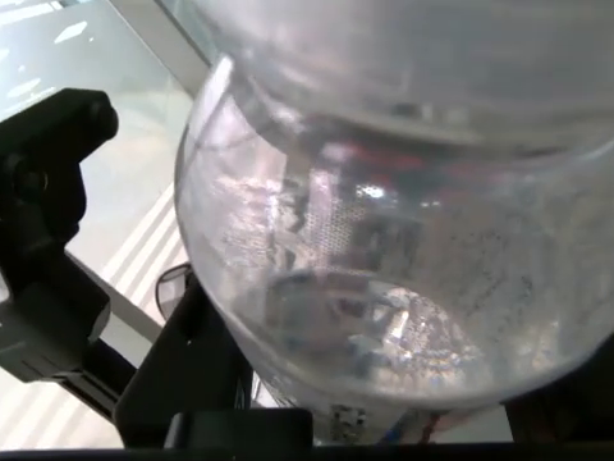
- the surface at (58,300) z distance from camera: 23.2 centimetres
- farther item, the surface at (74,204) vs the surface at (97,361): the surface at (97,361)
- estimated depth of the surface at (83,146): 19.7 centimetres
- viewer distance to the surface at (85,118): 19.6 centimetres
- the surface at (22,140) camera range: 16.4 centimetres
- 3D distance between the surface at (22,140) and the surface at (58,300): 10.2 centimetres
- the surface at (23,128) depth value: 17.3 centimetres
